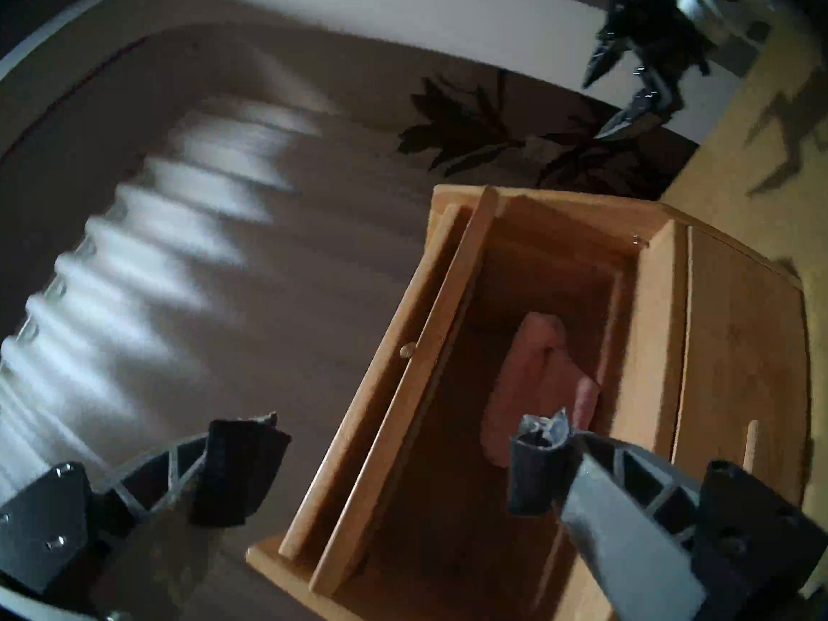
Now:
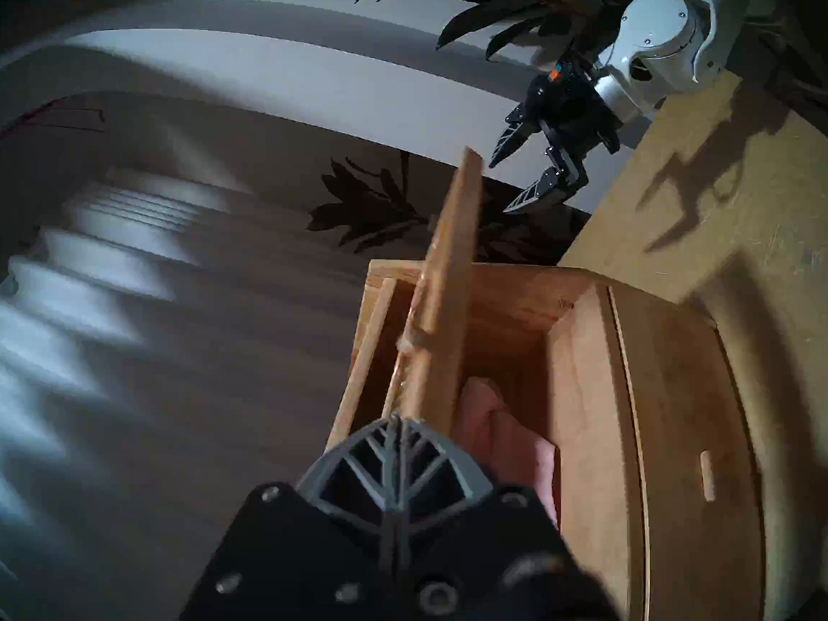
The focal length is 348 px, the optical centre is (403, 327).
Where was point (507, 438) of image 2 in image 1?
[556, 376]
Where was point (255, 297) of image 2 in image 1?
[345, 222]
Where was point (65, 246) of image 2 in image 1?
[170, 173]
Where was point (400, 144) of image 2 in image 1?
[497, 62]
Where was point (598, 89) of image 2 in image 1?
[680, 6]
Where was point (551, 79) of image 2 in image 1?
out of view
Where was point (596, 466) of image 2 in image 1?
[632, 415]
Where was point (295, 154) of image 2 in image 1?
[387, 73]
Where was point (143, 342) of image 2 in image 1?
[243, 261]
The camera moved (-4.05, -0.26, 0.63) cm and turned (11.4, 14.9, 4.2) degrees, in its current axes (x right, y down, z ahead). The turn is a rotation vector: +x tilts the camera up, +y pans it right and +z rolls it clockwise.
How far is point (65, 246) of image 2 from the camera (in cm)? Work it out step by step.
Same point in image 1: (170, 173)
Lens distortion: too large to triangulate
Estimated depth ~ 135.3 cm
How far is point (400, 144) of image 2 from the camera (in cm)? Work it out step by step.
Same point in image 1: (497, 62)
Lens distortion: too large to triangulate
Estimated depth ~ 93.4 cm
